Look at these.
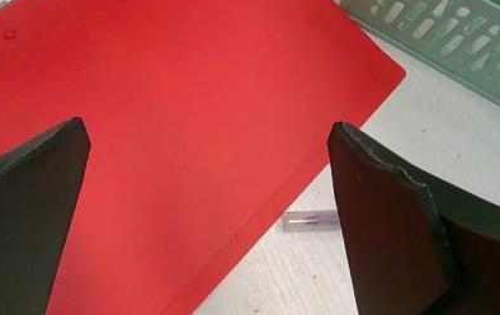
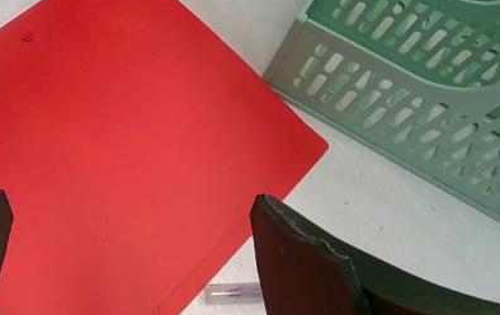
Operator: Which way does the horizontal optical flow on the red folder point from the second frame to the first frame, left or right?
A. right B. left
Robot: A
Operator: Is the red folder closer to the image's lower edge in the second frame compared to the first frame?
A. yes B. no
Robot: A
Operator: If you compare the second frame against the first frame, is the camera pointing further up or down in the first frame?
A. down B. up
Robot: A
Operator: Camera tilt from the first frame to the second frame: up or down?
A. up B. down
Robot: A
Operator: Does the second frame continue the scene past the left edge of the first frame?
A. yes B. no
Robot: B
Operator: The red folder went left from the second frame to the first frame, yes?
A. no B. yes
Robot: A
